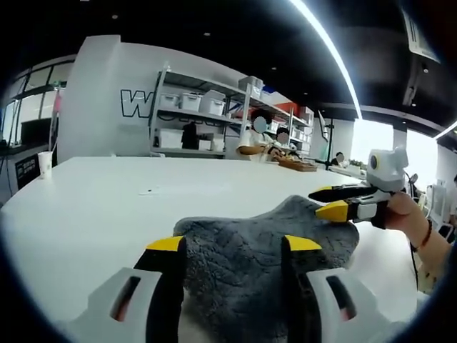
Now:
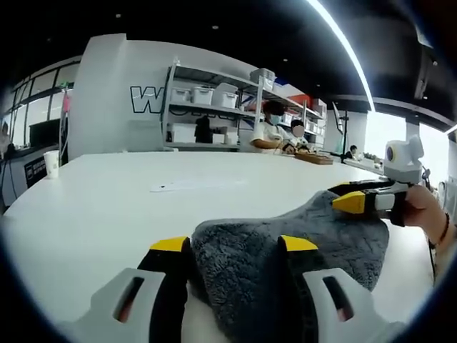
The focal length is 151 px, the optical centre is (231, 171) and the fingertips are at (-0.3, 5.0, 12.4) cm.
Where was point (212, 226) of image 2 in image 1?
[189, 221]
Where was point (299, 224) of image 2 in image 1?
[268, 224]
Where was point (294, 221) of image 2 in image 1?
[264, 221]
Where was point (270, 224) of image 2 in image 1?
[239, 222]
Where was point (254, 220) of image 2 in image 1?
[227, 219]
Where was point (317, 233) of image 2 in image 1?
[284, 232]
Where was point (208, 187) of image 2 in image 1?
[193, 192]
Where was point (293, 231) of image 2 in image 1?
[260, 229]
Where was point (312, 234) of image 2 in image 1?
[279, 233]
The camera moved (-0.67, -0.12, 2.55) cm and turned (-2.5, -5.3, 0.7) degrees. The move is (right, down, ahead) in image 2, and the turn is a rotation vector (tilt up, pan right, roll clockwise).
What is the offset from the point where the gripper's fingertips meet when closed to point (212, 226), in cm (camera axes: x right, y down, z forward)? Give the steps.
In image 1: (189, 221)
Lens distortion: too large to triangulate
Depth: about 13.1 cm
Right of the camera: about -1.7 cm
Down from the camera: about 5.0 cm
From the fingertips = (right, down, depth) - fingertips = (-1.7, 5.0, 13.1) - (-0.3, 5.0, 12.4) = (-1.4, 0.0, 0.7) cm
Would the fingertips close on that exact spot? maybe
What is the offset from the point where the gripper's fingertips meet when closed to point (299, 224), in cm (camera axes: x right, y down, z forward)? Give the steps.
In image 1: (268, 224)
Lens distortion: too large to triangulate
Depth: about 15.8 cm
Right of the camera: about 8.1 cm
Down from the camera: about 6.2 cm
From the fingertips = (right, down, depth) - fingertips = (8.1, 6.2, 15.8) - (-0.3, 5.0, 12.4) = (8.4, 1.2, 3.4) cm
Would the fingertips close on that exact spot? no
